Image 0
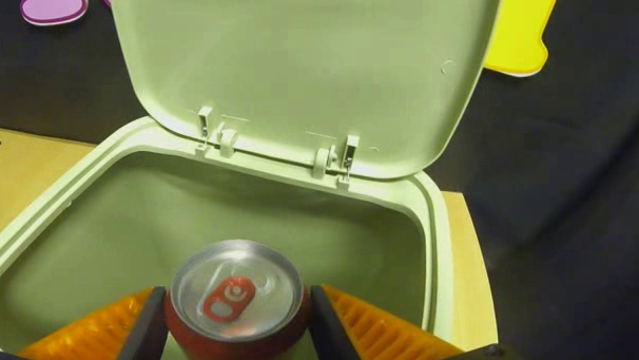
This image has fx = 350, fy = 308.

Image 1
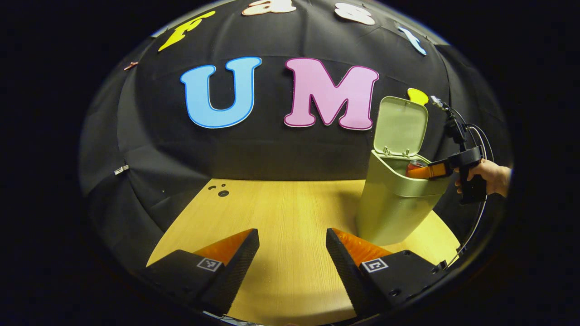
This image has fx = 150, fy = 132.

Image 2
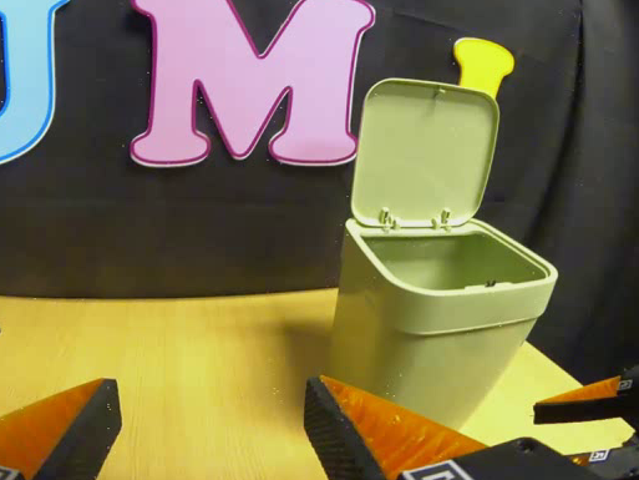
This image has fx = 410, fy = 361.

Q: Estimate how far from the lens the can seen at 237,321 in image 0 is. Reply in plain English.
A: The z-distance from the camera to the can seen at 237,321 in image 0 is 11.4 centimetres.
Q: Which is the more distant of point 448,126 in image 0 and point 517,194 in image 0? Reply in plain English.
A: Looking at point 448,126 in image 0 and point 517,194 in image 0, the one further back is point 517,194 in image 0.
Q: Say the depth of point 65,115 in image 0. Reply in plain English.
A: The estimated depth of point 65,115 in image 0 from the camera is 44.9 centimetres.
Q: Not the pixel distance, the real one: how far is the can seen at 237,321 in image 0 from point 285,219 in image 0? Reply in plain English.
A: The can seen at 237,321 in image 0 and point 285,219 in image 0 sit about 14.0 centimetres from each other.
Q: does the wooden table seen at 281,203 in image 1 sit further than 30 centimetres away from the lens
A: Yes.
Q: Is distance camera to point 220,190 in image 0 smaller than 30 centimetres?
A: Yes.
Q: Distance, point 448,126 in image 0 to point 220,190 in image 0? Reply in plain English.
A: The 3D distance between point 448,126 in image 0 and point 220,190 in image 0 comes to 16.1 centimetres.
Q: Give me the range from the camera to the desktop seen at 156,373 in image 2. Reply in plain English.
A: In camera coordinates, the desktop seen at 156,373 in image 2 has a depth of 52.0 centimetres.
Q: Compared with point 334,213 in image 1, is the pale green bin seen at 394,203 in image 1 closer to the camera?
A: Yes.
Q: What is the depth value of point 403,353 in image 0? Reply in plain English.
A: From where the picture was taken, point 403,353 in image 0 is about 9.6 centimetres away.
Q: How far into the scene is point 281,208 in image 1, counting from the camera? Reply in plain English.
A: The distance between the camera and point 281,208 in image 1 comes out to 53.1 centimetres.
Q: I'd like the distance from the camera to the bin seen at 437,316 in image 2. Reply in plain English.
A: The camera sees the bin seen at 437,316 in image 2 at a depth of 33.3 centimetres.
